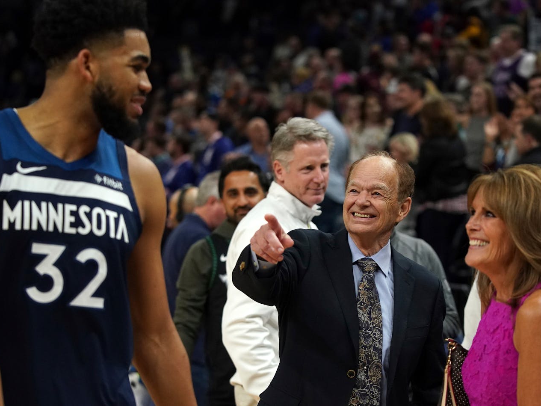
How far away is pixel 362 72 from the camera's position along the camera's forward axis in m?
13.0

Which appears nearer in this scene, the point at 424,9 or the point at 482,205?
the point at 482,205

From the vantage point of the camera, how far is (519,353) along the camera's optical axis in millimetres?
2621

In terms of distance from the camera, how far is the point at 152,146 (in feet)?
40.8

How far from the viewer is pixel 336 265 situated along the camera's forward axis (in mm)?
2917

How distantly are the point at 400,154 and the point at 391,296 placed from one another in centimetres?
502

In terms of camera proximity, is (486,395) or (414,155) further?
(414,155)

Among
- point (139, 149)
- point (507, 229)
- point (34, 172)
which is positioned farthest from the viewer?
point (139, 149)

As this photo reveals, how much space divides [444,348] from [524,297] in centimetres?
50

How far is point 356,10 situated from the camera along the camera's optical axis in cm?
1657

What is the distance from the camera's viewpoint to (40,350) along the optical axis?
2.26 meters

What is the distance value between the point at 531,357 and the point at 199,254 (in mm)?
2403

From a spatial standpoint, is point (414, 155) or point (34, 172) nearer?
point (34, 172)

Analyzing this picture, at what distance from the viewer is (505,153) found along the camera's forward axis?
8.15 m

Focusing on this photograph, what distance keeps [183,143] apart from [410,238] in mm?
7489

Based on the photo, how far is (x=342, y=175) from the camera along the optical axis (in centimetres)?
921

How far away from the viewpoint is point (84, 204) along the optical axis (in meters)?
2.35

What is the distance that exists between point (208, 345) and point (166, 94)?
14041 mm

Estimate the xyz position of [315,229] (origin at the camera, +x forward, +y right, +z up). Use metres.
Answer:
(3.16, 0.18, -0.11)

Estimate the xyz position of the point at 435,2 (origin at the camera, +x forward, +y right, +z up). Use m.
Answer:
(15.04, 3.10, 3.77)

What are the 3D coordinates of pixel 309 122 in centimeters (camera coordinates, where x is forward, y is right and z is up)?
(392, 19, 40)

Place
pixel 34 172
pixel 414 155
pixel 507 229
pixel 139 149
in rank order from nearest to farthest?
pixel 34 172
pixel 507 229
pixel 414 155
pixel 139 149

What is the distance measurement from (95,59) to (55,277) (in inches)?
27.0
